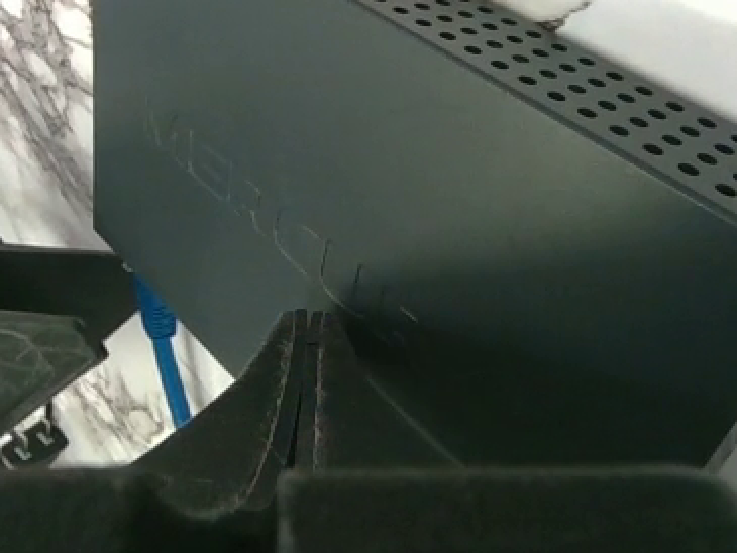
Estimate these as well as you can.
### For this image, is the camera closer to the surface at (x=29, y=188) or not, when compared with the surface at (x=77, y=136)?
no

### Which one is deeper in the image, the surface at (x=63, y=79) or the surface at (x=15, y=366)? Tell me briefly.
The surface at (x=63, y=79), I'd say.

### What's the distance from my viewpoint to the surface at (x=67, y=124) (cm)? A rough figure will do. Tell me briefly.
I'd estimate 27 centimeters.

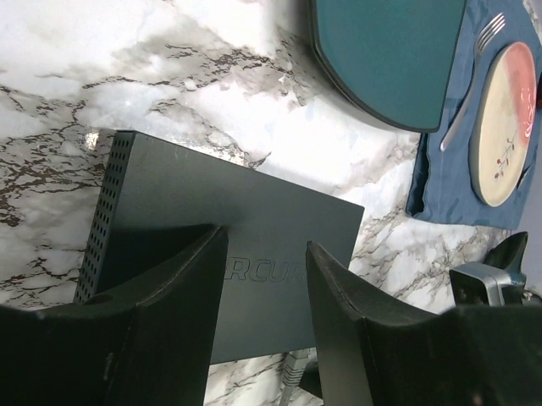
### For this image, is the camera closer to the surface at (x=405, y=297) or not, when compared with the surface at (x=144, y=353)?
no

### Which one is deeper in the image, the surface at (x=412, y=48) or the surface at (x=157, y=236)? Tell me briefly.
The surface at (x=412, y=48), I'd say.

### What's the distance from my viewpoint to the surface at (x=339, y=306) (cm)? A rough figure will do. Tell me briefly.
I'd estimate 8 centimeters.

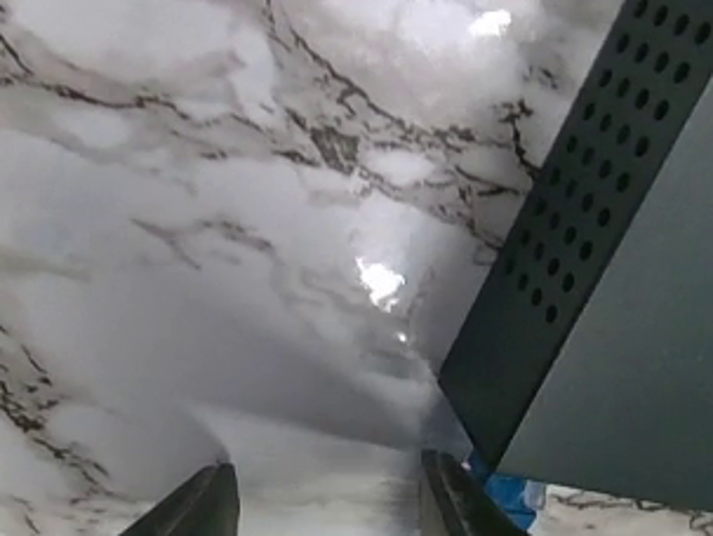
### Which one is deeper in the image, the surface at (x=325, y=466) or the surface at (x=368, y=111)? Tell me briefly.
The surface at (x=325, y=466), I'd say.

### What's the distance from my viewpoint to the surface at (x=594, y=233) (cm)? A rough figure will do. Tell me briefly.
I'd estimate 12 centimeters.

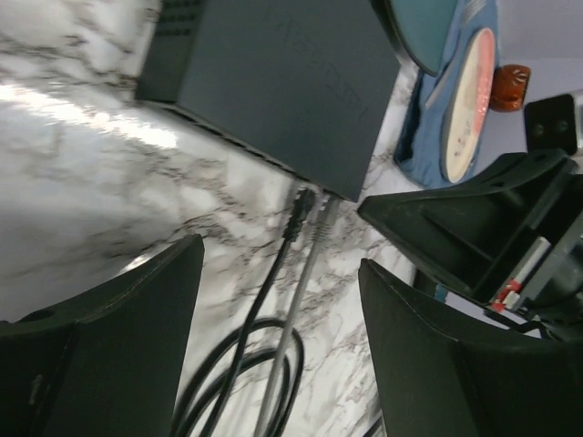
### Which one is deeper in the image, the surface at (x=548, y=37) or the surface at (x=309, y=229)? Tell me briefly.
The surface at (x=548, y=37), I'd say.

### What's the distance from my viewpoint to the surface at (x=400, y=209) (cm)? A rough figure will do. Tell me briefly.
I'd estimate 20 centimeters.

